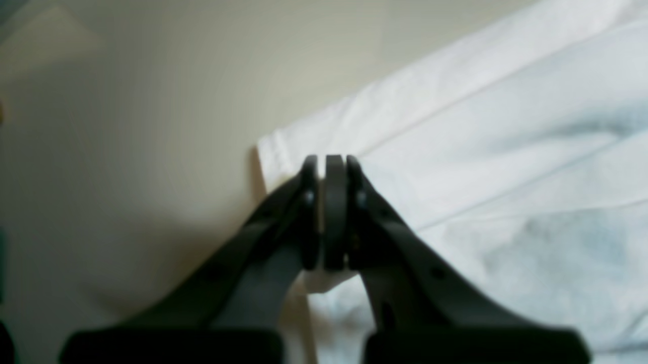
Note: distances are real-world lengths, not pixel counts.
How far is the point at [264, 183] to the point at [202, 17]? Tell me briefly.
13.0 centimeters
Distance of the point at [161, 178] from the lens? Answer in a sentence.
The depth is 22.5 centimeters.
Check if the point at [445, 52] is closer to camera than the point at [202, 17].
Yes.
What's the camera depth reading for the point at [264, 183]? Tell me briefly.
Roughly 20.1 centimeters.
What's the distance from my viewpoint to the point at [568, 131]? Tell me briefly.
15.0 centimeters.
Range to the point at [585, 66]? Tell me briefly.
About 14.3 centimeters.
Quick one: depth of the point at [607, 129]? Tell me briefly.
Somewhere near 14.5 centimeters.
